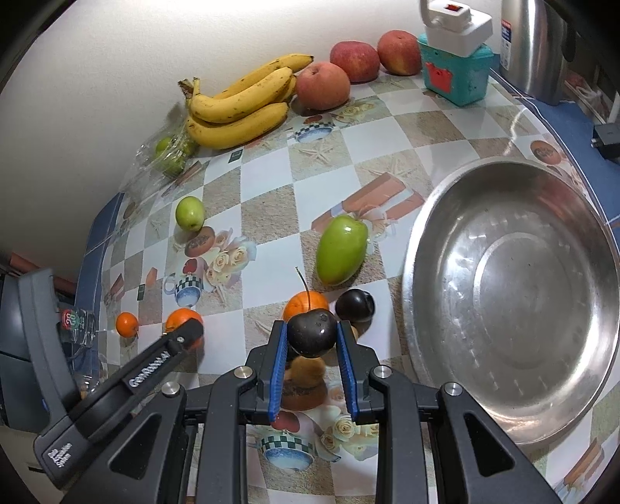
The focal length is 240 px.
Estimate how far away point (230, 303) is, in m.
0.23
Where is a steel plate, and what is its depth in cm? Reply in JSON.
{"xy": [511, 300], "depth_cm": 13.8}
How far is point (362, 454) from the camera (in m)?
0.14
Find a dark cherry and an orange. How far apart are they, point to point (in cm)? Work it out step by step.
Dark cherry: at (310, 331), depth: about 11.7 cm
Orange: at (126, 321), depth: about 25.0 cm
Offset in the image plane: about 25.7 cm
Depth offset = 25.0 - 11.7 = 13.3 cm
Total distance = sqrt(offset in the image plane^2 + depth offset^2) = sqrt(25.7^2 + 13.3^2) = 28.9 cm
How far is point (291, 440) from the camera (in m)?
0.16
